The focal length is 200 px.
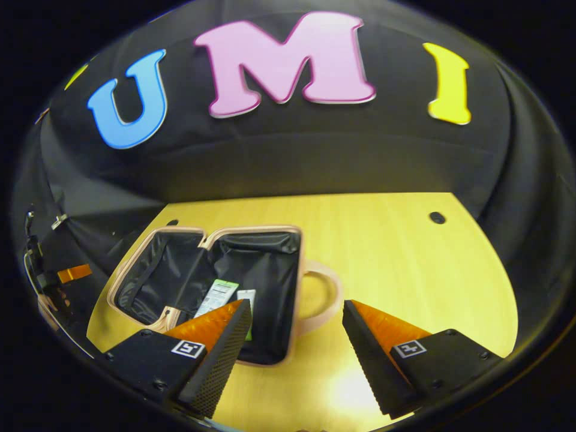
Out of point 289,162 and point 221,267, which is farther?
point 289,162

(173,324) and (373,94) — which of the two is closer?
(173,324)

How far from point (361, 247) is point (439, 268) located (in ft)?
0.66

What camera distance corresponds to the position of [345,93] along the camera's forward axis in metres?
0.32

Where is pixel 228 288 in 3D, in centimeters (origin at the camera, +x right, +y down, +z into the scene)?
(-12.2, 16.9, 35.7)

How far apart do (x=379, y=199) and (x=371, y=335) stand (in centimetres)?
54.1

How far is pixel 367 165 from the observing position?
46.8 centimetres

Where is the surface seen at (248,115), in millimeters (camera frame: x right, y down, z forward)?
(-90, -260, 379)

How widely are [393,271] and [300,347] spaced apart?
0.821ft

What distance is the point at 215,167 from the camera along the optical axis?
512 millimetres

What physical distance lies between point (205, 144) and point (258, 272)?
38.7 cm

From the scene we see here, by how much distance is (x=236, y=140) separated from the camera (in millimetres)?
436

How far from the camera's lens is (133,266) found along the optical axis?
38.8 centimetres

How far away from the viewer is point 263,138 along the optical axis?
0.43 m

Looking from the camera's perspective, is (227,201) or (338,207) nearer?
(338,207)

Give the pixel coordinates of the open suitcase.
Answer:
(292,270)

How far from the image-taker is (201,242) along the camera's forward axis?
1.364ft

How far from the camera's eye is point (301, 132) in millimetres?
412
